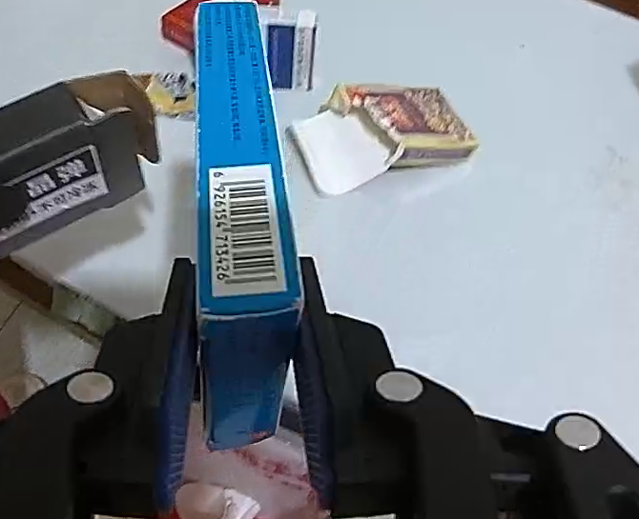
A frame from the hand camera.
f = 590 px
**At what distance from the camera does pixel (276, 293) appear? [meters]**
I'd estimate 0.099m.

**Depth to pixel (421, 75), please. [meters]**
Roughly 0.441m from the viewpoint.

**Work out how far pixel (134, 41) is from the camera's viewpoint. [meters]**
Roughly 0.437m from the viewpoint.

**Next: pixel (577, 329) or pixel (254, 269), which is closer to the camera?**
Pixel (254, 269) is nearer the lens.

